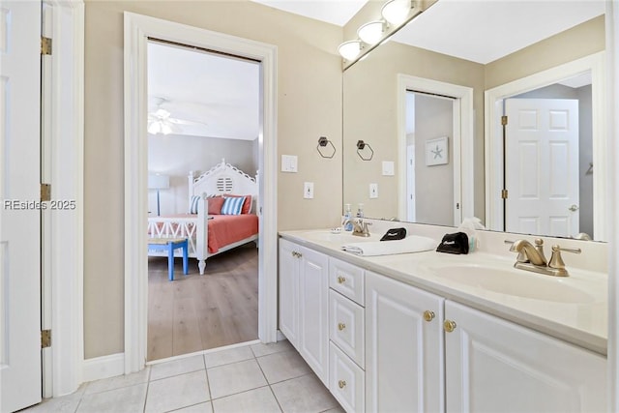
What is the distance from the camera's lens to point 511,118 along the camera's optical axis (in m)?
1.15

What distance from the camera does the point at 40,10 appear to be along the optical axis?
1.40 meters

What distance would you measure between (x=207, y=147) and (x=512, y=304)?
679 centimetres

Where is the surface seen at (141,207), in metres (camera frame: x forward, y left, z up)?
(1.63, 0.96, -0.01)

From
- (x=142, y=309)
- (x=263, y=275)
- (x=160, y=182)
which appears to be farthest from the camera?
(x=160, y=182)

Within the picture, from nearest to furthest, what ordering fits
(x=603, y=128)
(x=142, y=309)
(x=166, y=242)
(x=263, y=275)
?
(x=603, y=128) < (x=142, y=309) < (x=263, y=275) < (x=166, y=242)

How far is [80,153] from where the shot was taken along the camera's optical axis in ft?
4.96

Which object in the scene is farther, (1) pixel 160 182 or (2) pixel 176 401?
(1) pixel 160 182

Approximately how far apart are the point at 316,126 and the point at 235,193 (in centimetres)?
446

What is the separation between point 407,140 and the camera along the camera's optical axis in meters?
1.69

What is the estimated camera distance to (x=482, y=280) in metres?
1.01

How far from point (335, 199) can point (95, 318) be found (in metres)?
1.66

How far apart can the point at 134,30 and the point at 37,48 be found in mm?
465

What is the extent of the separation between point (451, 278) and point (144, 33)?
2.03 m

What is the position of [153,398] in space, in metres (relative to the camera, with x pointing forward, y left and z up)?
(1.41, 0.78, -0.96)

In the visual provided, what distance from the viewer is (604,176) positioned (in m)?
0.85

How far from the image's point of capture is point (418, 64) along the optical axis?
160cm

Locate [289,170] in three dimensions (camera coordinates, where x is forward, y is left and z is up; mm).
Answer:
(2014, 141, 254)

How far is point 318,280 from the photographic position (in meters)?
1.43

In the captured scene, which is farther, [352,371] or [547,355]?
[352,371]

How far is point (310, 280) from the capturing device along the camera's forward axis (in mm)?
1517

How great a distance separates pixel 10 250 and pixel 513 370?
197cm

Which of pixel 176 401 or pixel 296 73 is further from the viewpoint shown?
pixel 296 73
